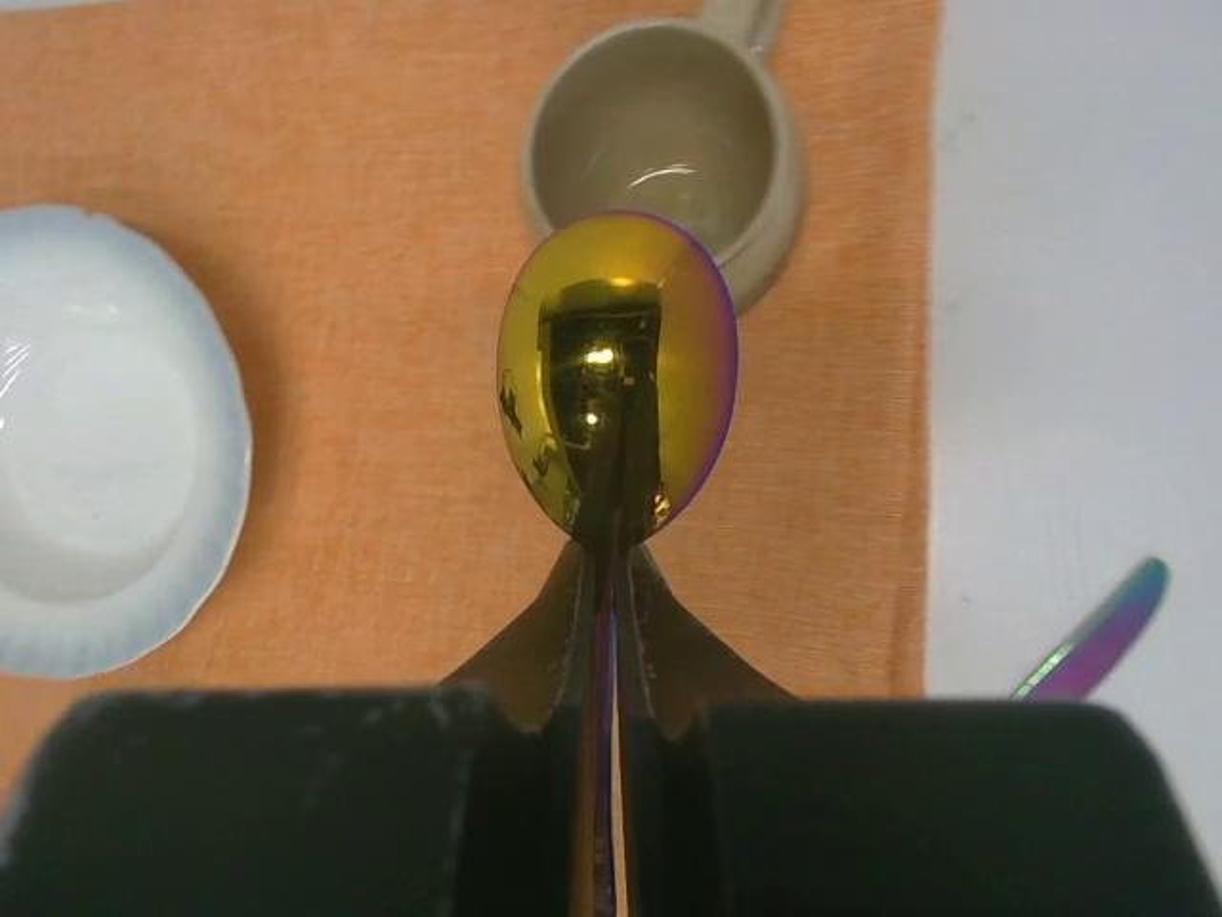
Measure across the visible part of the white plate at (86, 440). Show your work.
True size ≈ 18.7 cm
Edge pixels: (126, 228), (126, 663)
Apparent size = 663 - 228 = 435 px
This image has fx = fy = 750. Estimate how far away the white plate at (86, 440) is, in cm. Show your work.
Depth = focal length * true size / apparent size = 750 * 18.7 / 435 = 32.2 cm
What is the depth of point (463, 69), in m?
0.32
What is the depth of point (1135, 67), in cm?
28.6
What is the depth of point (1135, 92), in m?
0.29
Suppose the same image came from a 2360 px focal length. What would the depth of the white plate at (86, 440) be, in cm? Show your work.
Depth = focal length * true size / apparent size = 2360 * 18.7 / 435 = 101.5 cm
